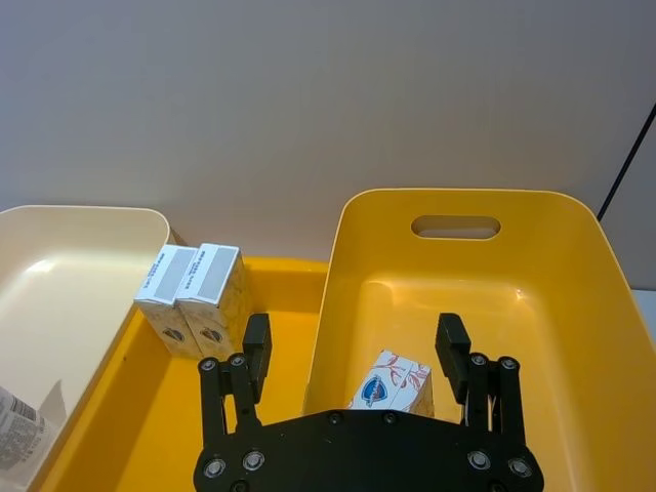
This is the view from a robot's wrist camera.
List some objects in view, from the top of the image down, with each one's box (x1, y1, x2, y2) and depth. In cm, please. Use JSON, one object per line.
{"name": "yellow plastic bin", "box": [304, 190, 656, 492], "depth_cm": 39.1}
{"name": "cream plastic bin", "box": [0, 206, 169, 427], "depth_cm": 48.8}
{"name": "white soap box", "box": [176, 243, 252, 360], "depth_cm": 31.3}
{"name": "white soap box", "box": [134, 245, 202, 359], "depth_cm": 32.0}
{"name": "yellow plastic bin", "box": [32, 258, 327, 492], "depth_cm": 34.3}
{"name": "white soap box", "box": [350, 351, 434, 417], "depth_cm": 25.1}

